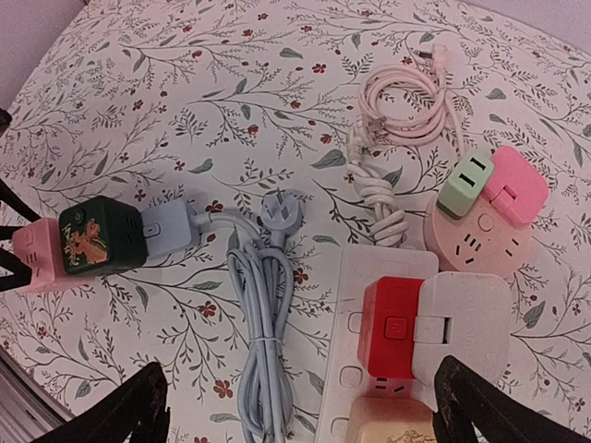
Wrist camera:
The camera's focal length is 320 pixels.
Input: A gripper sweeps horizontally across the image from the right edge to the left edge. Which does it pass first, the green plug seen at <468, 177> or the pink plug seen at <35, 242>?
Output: the green plug
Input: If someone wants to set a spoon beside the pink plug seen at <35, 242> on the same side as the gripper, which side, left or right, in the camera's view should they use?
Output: right
